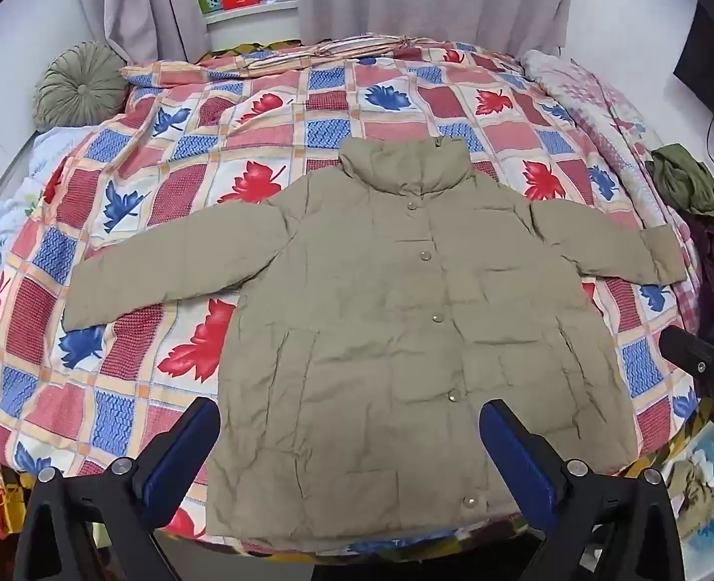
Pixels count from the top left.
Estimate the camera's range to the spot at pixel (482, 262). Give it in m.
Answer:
Close to 0.442m.
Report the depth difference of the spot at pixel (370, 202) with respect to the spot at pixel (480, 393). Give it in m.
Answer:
Estimated 0.163m.
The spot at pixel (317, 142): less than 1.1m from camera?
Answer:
Yep
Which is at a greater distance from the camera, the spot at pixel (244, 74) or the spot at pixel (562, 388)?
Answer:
the spot at pixel (244, 74)
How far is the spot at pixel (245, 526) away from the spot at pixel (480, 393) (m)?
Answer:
0.303m
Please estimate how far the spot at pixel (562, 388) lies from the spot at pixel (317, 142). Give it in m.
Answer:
They're about 0.608m apart.
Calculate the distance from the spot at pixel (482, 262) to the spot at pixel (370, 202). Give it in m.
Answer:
roughly 0.202m
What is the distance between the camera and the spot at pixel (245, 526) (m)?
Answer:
About 0.238m.
